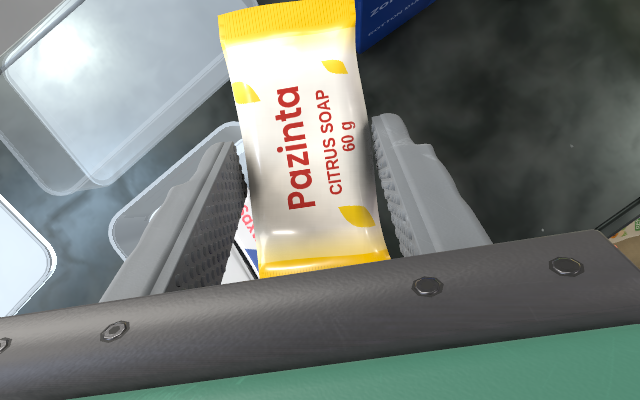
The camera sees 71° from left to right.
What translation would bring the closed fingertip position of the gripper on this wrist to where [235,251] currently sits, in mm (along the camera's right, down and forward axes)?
(-58, 57, 149)

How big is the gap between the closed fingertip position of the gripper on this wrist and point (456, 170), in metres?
0.179

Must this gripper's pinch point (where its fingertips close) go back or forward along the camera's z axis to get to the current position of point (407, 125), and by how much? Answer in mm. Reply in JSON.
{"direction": "forward", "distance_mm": 145}

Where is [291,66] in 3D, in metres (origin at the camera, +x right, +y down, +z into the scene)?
(-0.011, -0.051, 0.171)

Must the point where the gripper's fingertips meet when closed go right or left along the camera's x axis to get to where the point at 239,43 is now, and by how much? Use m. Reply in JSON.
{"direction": "left", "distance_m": 0.027}

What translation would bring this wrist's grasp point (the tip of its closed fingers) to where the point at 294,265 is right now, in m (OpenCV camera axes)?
(-0.005, 0.046, 0.001)

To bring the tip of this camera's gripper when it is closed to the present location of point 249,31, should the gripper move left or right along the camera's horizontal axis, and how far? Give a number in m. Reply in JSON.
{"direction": "left", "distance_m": 0.023}

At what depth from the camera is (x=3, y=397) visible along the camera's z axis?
64 mm

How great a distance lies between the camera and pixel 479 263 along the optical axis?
0.071m

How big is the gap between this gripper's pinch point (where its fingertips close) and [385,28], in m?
0.164

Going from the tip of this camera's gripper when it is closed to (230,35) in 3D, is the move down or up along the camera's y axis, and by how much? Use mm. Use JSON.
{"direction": "up", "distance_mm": 48}

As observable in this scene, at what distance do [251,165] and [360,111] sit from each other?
0.047 meters

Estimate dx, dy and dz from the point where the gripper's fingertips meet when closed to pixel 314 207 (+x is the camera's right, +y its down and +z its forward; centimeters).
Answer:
(0.3, 2.1, -1.2)

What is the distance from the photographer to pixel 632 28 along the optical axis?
0.314m

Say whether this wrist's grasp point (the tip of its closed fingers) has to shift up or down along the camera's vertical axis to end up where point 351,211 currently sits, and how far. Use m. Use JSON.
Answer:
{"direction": "down", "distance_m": 0.023}

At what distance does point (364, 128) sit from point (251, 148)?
45mm

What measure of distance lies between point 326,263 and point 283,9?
0.104 metres

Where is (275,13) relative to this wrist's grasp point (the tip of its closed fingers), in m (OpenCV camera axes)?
(-0.013, -0.057, -0.005)

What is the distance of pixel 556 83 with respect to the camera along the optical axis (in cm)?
32.0

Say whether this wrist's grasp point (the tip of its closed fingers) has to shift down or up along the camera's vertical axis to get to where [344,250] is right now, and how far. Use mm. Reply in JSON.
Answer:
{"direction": "down", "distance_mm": 39}
